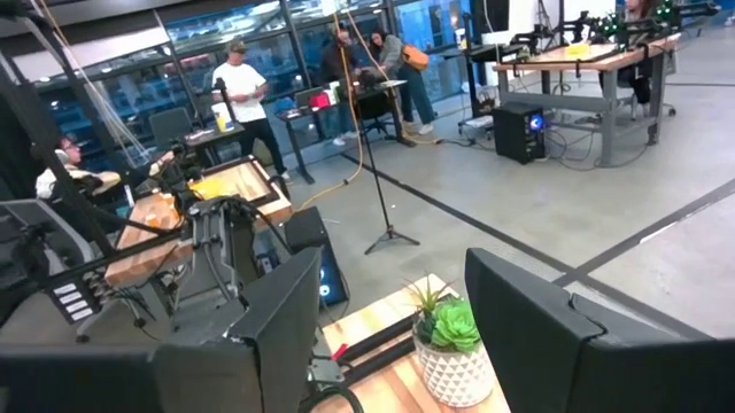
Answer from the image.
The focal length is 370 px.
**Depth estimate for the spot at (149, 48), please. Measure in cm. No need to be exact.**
It's 475 cm away.

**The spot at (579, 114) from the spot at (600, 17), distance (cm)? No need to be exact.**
Close to 85 cm.

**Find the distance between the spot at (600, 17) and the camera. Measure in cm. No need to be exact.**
Its depth is about 333 cm.

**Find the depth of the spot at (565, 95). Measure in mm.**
Roughly 3234 mm from the viewpoint.

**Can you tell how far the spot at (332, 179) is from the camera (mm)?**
4530 mm, roughly.

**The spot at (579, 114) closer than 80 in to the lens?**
No

